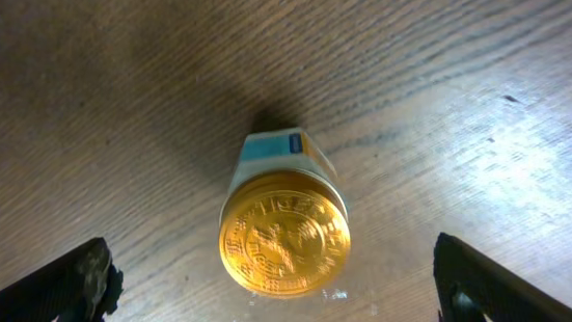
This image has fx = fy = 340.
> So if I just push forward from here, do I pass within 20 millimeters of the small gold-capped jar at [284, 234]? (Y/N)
Y
